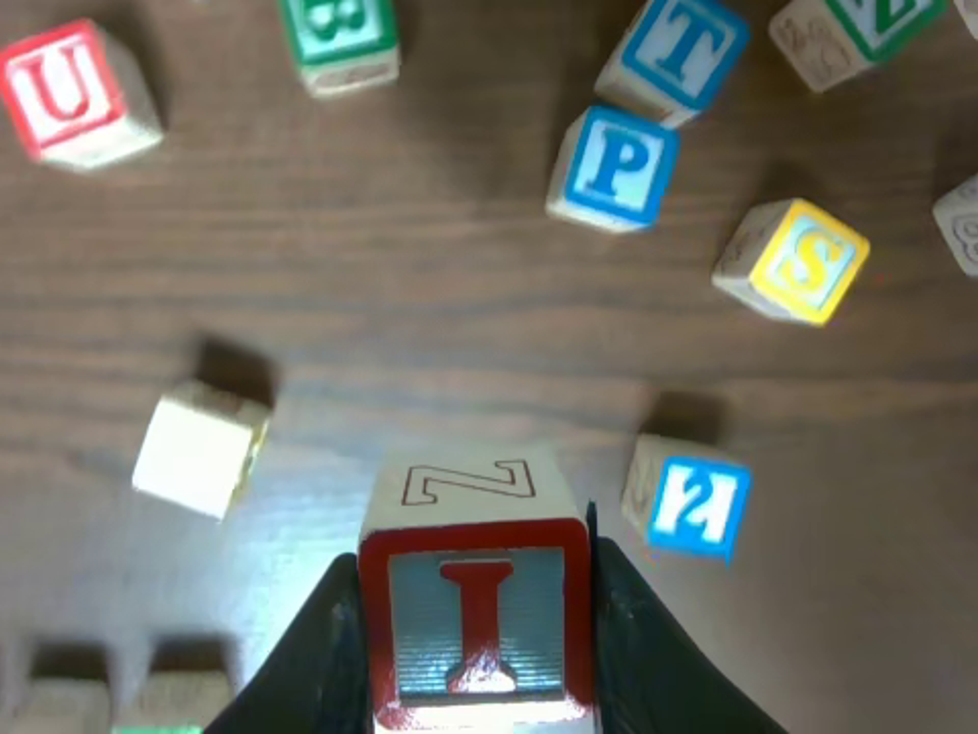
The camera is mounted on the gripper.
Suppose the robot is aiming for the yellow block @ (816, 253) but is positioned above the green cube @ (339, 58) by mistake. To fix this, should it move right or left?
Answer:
right
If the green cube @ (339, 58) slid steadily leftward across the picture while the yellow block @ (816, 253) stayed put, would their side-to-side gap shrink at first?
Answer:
no
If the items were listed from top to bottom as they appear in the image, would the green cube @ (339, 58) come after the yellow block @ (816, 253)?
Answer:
no
